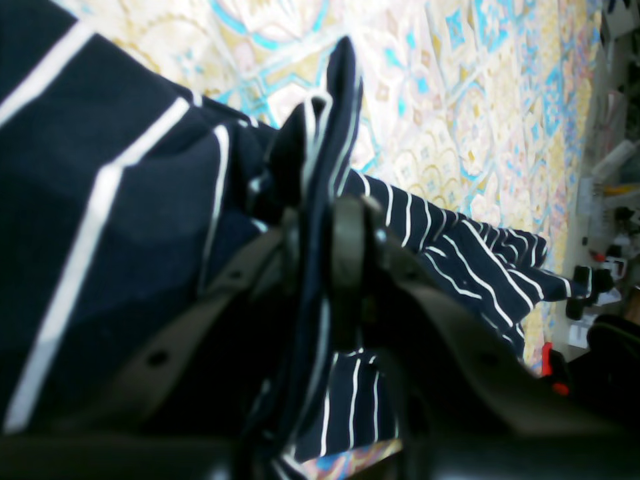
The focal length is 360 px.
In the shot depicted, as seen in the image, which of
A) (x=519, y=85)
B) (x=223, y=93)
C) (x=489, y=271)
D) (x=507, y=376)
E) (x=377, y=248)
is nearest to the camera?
(x=507, y=376)

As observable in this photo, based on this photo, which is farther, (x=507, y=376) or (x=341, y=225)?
(x=341, y=225)

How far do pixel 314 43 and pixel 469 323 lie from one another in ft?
0.591

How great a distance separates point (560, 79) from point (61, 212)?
0.675 meters

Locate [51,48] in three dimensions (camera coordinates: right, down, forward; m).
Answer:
(-0.082, -0.058, 0.112)

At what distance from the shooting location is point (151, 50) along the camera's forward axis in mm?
141

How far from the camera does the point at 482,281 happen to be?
1.038 ft

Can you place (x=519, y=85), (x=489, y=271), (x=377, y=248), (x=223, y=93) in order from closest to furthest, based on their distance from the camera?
1. (x=377, y=248)
2. (x=223, y=93)
3. (x=489, y=271)
4. (x=519, y=85)

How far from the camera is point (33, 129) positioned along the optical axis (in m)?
0.112

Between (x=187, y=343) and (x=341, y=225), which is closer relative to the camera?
(x=187, y=343)

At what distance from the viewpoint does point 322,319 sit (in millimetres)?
97

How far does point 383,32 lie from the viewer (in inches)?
9.40

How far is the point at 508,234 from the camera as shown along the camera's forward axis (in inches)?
16.64

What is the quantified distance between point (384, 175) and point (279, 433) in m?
0.196

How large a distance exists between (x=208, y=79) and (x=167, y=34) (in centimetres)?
2.2

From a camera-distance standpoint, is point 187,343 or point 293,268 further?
point 293,268

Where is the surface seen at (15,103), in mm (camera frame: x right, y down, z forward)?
(-90, -40, 109)

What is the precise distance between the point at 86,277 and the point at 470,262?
0.943 feet

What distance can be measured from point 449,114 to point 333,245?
272 mm

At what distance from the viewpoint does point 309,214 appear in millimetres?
98

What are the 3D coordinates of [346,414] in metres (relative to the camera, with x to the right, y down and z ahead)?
(0.017, 0.110, 0.227)

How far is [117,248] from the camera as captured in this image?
125 millimetres

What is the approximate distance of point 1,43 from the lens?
0.342 ft
